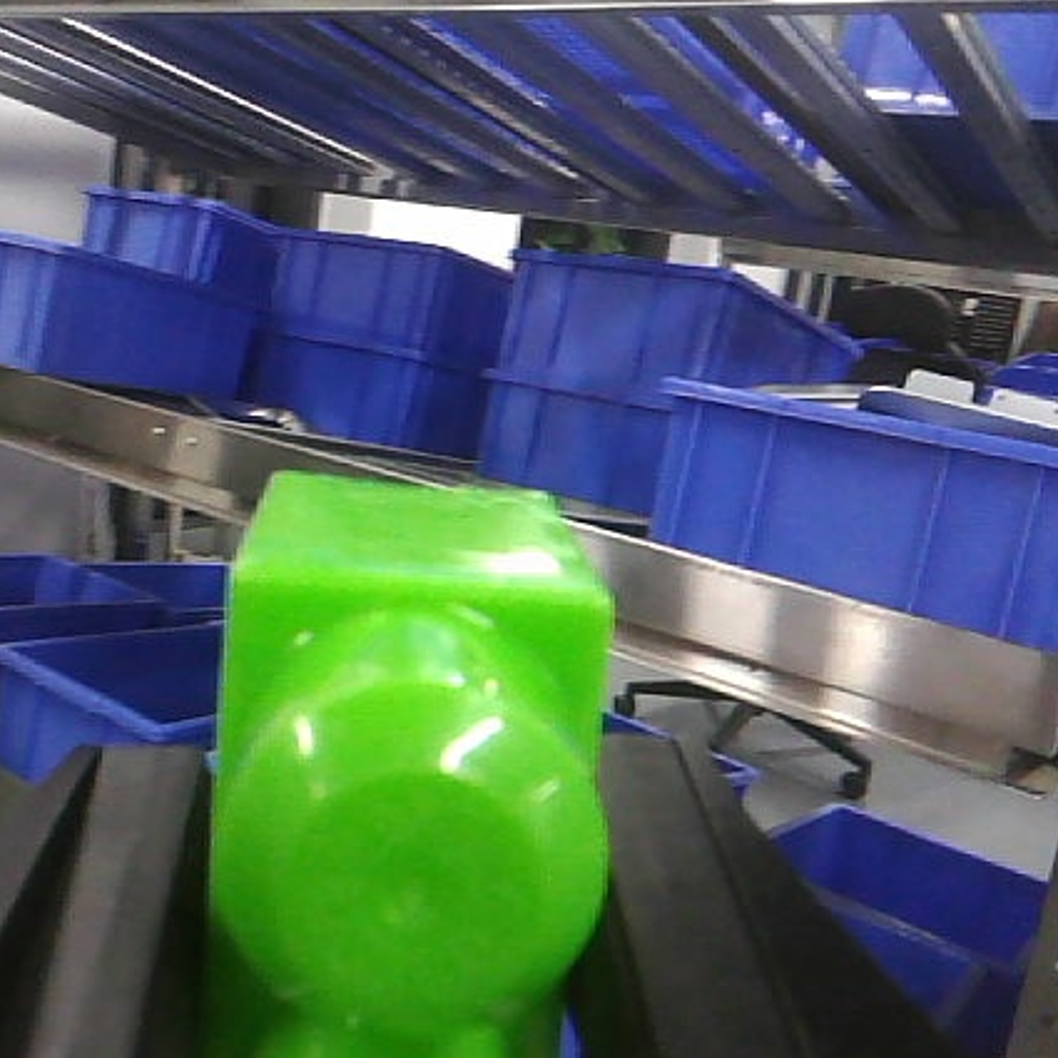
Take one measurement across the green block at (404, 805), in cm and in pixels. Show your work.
Real size ≈ 2.9 cm
Edge pixels: (213, 797), (604, 815)
Size in the image = √((604 - 213)² + (815 - 797)²) = 391 px
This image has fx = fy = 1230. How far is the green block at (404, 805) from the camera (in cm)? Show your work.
Depth = focal length × real size / size in the image = 1230 × 2.9 / 391 = 9.1 cm
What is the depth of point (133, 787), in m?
0.108
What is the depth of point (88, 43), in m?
1.692
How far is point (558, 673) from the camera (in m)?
0.097
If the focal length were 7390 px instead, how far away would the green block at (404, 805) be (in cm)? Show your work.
Depth = focal length × real size / size in the image = 7390 × 2.9 / 391 = 54.8 cm
